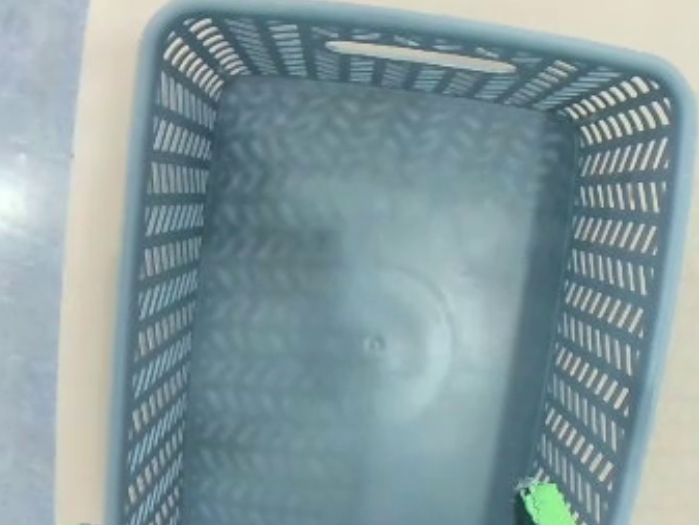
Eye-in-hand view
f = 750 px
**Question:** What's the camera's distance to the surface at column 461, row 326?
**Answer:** 41.1 cm.

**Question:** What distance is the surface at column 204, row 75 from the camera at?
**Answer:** 35.1 cm.

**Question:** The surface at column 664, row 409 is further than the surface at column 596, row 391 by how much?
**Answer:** 8.0 cm.

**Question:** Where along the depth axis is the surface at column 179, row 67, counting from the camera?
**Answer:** 31.1 cm.

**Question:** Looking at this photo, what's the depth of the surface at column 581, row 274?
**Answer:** 38.3 cm.

